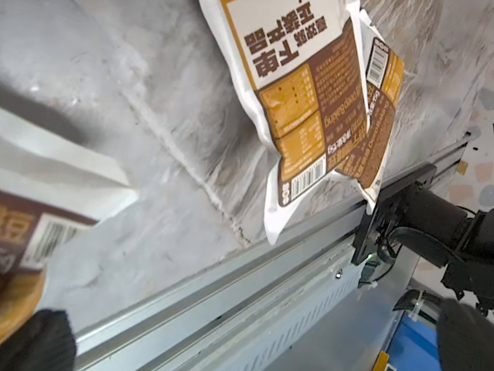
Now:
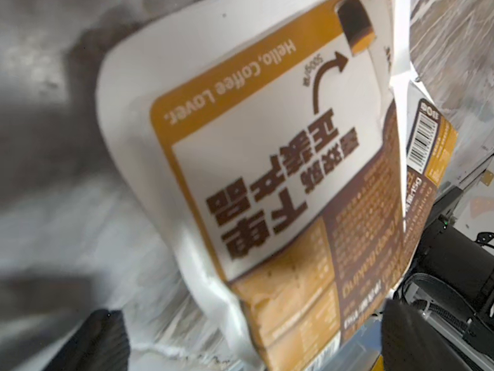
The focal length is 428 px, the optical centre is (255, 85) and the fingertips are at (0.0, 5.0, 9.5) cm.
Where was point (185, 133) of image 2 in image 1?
out of view
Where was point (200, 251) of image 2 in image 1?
[241, 70]
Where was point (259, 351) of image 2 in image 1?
[275, 142]
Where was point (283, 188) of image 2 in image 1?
[284, 40]
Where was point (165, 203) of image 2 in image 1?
[223, 36]
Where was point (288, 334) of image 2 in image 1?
[293, 132]
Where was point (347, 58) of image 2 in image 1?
out of view
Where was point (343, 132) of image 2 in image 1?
[316, 17]
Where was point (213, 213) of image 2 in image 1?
[247, 45]
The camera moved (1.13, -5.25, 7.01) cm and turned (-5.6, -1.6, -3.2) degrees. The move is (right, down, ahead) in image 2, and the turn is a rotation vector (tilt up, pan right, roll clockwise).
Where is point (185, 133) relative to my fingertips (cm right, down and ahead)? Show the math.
In image 1: out of view, so can't triangulate
Depth by eye ≈ 8.0 cm
Right of the camera = (x - centre x) * depth / focal length = (185 - 255) * 8.0 / 428 = -1.3 cm
Down from the camera = (y - centre y) * depth / focal length = (133 - 85) * 8.0 / 428 = 0.9 cm
Offset = (right, down, depth) - fingertips = (-1.3, 0.9, 8.0) - (0.0, 5.0, 9.5) = (-1.3, -4.1, -1.5) cm
Is that point where the fingertips would close? no
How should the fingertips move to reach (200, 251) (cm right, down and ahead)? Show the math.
In image 1: (241, 70)
Lens distortion: small
Without the rotation = (241, 70) rotated by (5.6, 1.6, 3.2) degrees = (255, 27)
Disparity in y = 27 - 251 = -224 px
Pixels from centre = 27 - 85 = -58 px
Depth = (focal length * move down - pixels from centre * move ahead) / disparity = (428 * (-5.25) - (-58) * 7.01) / (-224) = (-2247 - (-406.58)) / (-224) = -1840.42 / (-224) = 8.2 cm
Right of the camera ≈ -1.0 cm
Down from the camera ≈ 3.0 cm
Offset = (right, down, depth) - fingertips = (-1.0, 3.0, 8.2) - (0.0, 5.0, 9.5) = (-1.0, -2.0, -1.3) cm
Is that point where the fingertips would close? no
